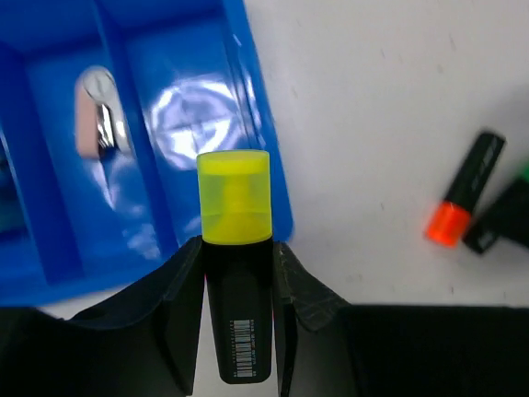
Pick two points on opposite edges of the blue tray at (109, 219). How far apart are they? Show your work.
Physical span ≈ 18.3 cm
Opposite edges: (4, 143), (276, 143)
Apparent span = 276 − 4 = 272 px
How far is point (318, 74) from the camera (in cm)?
30.3
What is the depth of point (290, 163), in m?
0.309
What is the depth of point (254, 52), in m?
0.220
